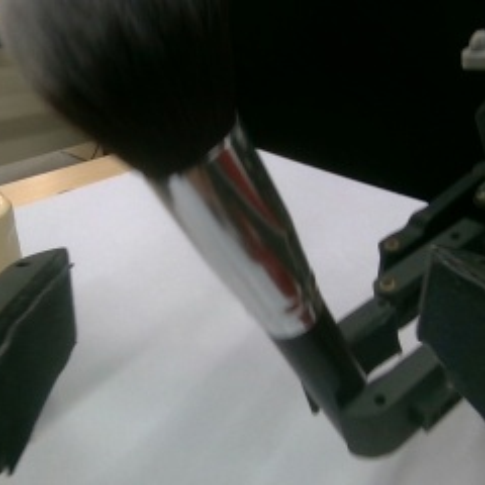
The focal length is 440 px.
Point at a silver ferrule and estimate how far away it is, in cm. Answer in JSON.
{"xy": [221, 197], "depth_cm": 7.8}
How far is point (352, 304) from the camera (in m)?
0.322
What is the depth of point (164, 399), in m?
0.238
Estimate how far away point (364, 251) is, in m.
0.387
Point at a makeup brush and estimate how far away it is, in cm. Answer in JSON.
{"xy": [124, 61], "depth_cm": 5.9}
